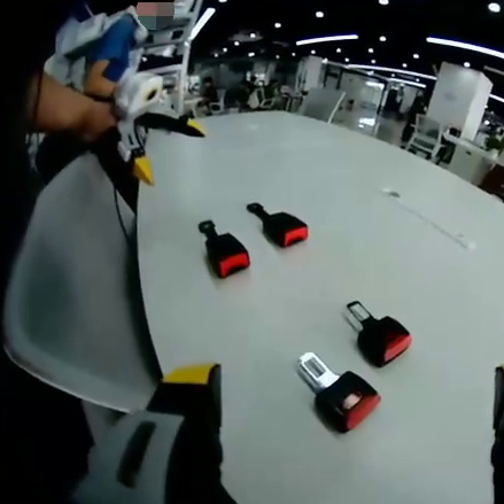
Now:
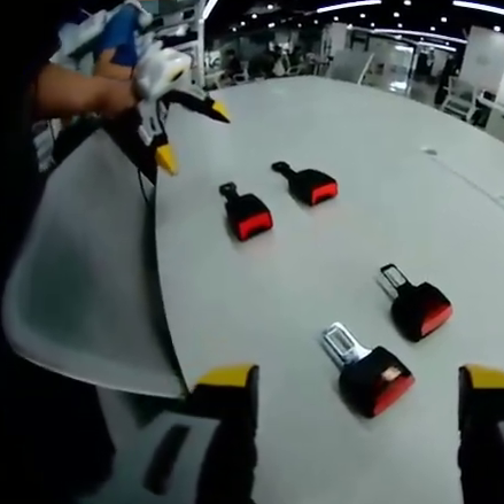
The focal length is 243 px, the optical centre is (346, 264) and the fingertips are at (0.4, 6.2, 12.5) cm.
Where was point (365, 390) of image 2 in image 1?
[338, 409]
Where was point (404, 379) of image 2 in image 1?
[372, 398]
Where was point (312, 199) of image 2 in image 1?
[285, 241]
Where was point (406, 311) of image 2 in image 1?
[371, 341]
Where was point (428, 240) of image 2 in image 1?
[389, 278]
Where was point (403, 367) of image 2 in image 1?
[370, 388]
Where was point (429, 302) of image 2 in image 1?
[391, 333]
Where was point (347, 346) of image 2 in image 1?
[320, 372]
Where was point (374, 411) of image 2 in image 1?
[347, 427]
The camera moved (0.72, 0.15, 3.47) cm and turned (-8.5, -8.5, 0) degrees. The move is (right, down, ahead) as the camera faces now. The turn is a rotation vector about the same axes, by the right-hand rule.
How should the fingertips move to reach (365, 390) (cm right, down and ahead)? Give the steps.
Same point in image 1: (338, 409)
Lens distortion: too large to triangulate
Depth ≈ 16.3 cm
Right of the camera ≈ 1.4 cm
Down from the camera ≈ 9.4 cm
From the fingertips = (right, down, depth) - fingertips = (1.4, 9.4, 16.3) - (0.4, 6.2, 12.5) = (1.0, 3.2, 3.8) cm
Between the fingers? no
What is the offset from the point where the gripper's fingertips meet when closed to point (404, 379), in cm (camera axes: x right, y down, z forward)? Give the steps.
Same point in image 1: (372, 398)
Lens distortion: too large to triangulate
Depth ≈ 16.8 cm
Right of the camera ≈ 4.5 cm
Down from the camera ≈ 8.9 cm
From the fingertips = (right, down, depth) - fingertips = (4.5, 8.9, 16.8) - (0.4, 6.2, 12.5) = (4.1, 2.7, 4.3) cm
Between the fingers? no
